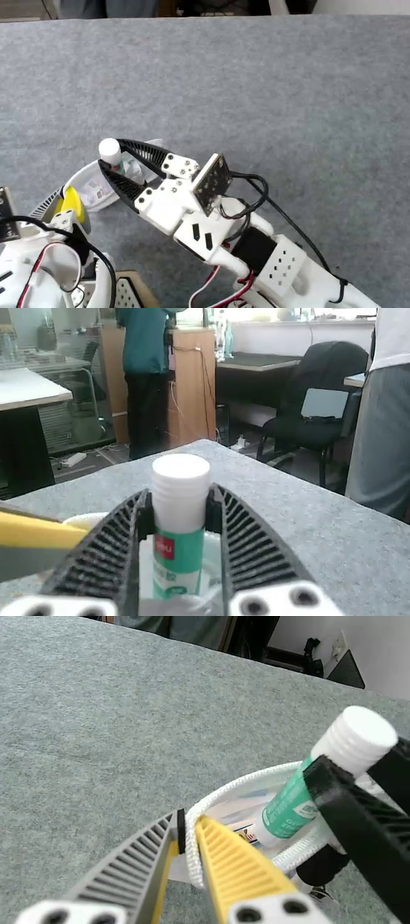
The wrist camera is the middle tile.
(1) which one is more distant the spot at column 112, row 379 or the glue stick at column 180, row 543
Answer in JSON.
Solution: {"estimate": "spot at column 112, row 379"}
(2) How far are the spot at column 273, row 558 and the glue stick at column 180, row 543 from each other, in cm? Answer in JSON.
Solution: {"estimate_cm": 4.5}
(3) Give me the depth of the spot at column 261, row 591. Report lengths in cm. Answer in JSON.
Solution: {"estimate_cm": 7.8}
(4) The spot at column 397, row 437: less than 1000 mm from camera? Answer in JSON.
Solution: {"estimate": true}
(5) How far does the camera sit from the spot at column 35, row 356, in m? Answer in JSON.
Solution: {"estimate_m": 2.081}
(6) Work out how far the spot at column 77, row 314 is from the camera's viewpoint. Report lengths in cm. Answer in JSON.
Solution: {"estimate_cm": 214.8}
